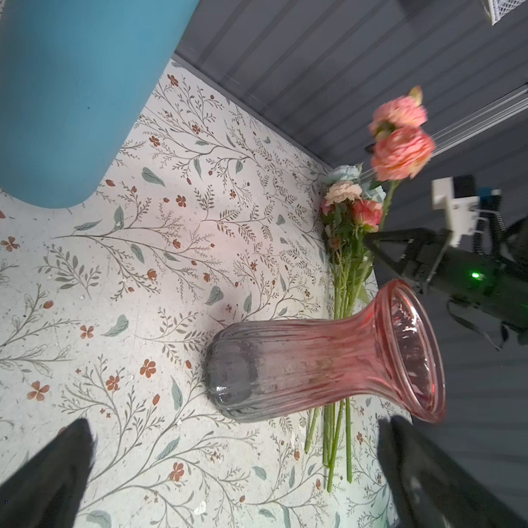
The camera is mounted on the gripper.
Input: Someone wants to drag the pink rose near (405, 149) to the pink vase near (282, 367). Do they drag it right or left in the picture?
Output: left
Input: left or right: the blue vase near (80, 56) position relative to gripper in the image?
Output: left
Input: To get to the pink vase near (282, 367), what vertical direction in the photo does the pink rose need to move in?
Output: down
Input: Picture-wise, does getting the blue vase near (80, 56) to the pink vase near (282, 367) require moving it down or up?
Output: down
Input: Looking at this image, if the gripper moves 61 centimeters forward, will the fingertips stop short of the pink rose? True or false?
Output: false
